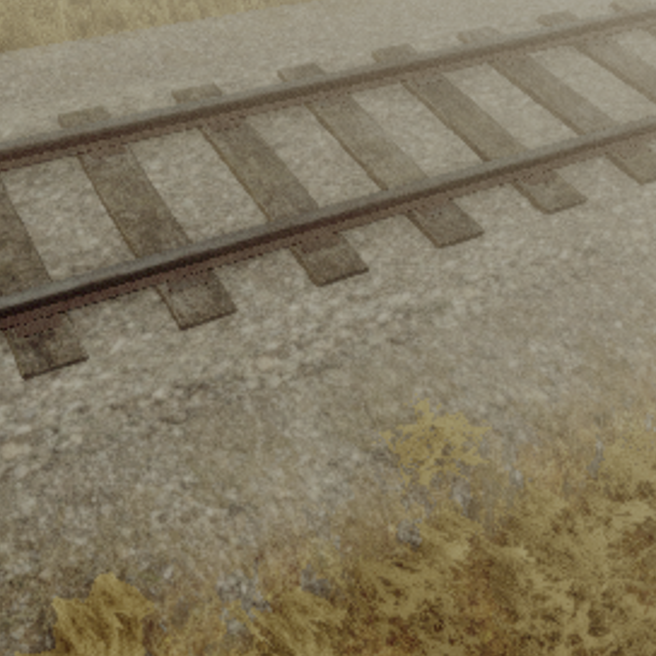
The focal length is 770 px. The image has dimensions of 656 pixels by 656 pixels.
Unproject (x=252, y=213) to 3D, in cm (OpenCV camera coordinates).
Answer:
(-62, -89, 596)

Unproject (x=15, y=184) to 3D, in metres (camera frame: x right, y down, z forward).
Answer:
(-2.43, -1.12, 5.63)

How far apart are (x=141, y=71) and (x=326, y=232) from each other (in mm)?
2809

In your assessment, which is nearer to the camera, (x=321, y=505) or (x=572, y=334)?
(x=321, y=505)

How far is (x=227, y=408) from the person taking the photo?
4.94 m

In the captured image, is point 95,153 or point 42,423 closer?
point 42,423

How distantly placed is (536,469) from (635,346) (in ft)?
4.47

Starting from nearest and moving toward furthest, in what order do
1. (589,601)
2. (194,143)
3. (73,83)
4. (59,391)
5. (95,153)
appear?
(59,391), (589,601), (95,153), (194,143), (73,83)

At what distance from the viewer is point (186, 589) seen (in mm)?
4214

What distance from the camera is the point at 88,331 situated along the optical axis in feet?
16.1

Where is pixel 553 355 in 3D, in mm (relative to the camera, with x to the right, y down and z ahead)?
(1520, 190, 5870)

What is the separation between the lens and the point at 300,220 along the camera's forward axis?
5.67 m

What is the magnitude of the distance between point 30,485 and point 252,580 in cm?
139

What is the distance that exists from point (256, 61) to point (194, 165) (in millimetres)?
1800

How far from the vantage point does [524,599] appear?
16.3 feet

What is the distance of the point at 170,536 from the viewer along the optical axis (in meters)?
4.31

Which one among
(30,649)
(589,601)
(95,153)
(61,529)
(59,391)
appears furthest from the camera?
(95,153)

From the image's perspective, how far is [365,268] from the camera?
5.75 m

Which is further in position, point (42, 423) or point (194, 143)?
point (194, 143)

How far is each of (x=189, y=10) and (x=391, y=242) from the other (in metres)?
4.12

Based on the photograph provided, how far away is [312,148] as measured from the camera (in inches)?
261

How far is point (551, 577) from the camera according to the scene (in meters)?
5.02

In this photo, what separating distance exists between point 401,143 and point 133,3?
3733mm
